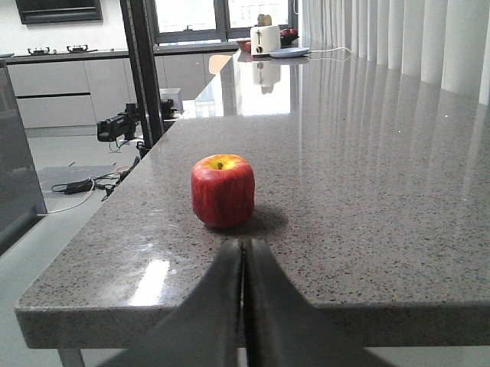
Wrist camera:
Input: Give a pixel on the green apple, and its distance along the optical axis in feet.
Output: I'd need a view that shows the green apple, and this one doesn't.
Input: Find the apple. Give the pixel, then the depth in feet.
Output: 223,192, 1.1 feet
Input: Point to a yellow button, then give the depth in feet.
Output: I can't spot any yellow button.
